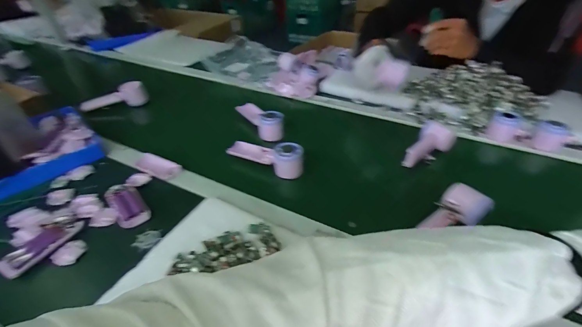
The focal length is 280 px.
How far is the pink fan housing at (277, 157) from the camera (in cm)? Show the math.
Endpoints: (225, 152), (303, 154)
Real span ≈ 16.5 cm
Span in the image = sqrt((303 - 225)^2 + (154 - 152)^2) = 78 px
Depth = focal length * real span / span in the image = 280 * 16.5 / 78 = 59.2 cm
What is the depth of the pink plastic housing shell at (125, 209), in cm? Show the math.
Endpoints: (117, 184), (138, 225)
Real span ≈ 8.2 cm
Span in the image = sqrt((138 - 117)^2 + (225 - 184)^2) = 46 px
Depth = focal length * real span / span in the image = 280 * 8.2 / 46 = 49.9 cm
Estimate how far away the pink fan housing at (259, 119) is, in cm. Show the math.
Endpoints: (235, 109), (283, 124)
Real span ≈ 12.9 cm
Span in the image = sqrt((283 - 235)^2 + (124 - 109)^2) = 50 px
Depth = focal length * real span / span in the image = 280 * 12.9 / 50 = 72.2 cm
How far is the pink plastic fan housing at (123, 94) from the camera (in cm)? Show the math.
Endpoints: (80, 104), (149, 97)
Real span ≈ 19.1 cm
Span in the image = sqrt((149 - 80)^2 + (104 - 97)^2) = 69 px
Depth = focal length * real span / span in the image = 280 * 19.1 / 69 = 77.5 cm
